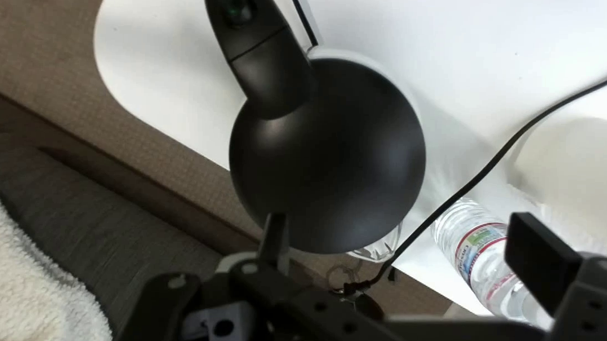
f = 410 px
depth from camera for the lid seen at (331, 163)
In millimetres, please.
223
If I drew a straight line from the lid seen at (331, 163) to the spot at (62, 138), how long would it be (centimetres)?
111.7
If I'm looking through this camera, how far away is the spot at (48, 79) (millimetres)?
1201
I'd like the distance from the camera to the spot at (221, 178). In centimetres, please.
122.1
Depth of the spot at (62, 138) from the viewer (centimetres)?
112.2
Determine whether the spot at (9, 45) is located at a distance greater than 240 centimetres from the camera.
No.
